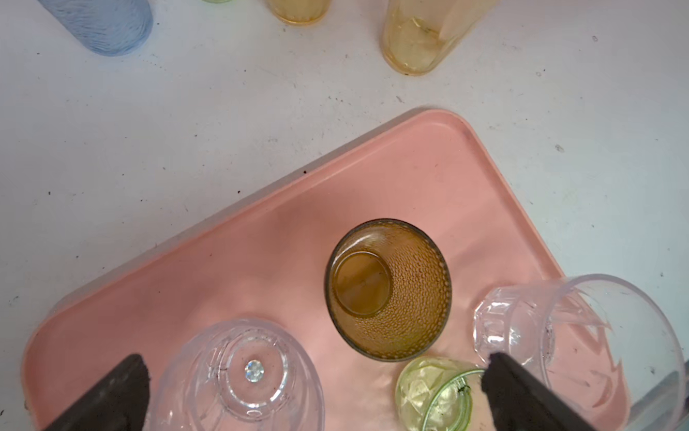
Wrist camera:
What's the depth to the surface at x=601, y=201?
Approximately 32.9 centimetres
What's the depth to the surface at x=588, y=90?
Approximately 34.5 centimetres
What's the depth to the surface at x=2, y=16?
Approximately 27.2 centimetres
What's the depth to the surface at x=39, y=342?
Approximately 23.8 centimetres
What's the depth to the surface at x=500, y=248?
Approximately 30.5 centimetres
